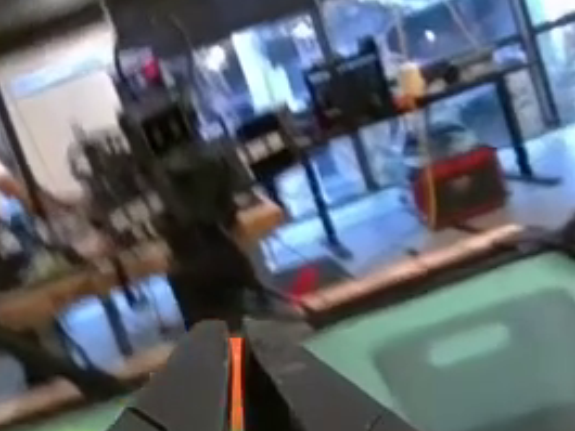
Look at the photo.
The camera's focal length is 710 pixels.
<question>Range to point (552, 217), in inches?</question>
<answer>144 inches</answer>
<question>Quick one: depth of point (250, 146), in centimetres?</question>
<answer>63 centimetres</answer>
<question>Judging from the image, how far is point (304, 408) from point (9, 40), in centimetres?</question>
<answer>392 centimetres</answer>
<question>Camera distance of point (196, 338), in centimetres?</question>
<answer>9 centimetres</answer>
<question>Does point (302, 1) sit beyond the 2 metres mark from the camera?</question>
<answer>Yes</answer>
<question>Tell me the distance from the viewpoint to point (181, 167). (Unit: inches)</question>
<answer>23 inches</answer>
